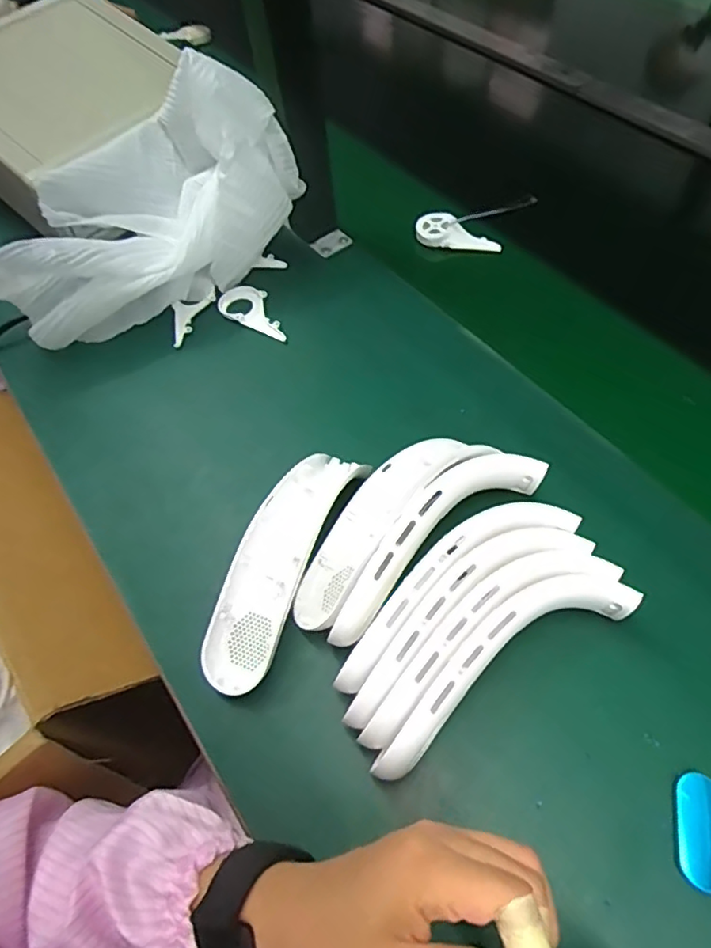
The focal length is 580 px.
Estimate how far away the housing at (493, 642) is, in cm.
37.5
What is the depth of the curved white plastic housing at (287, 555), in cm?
44.1
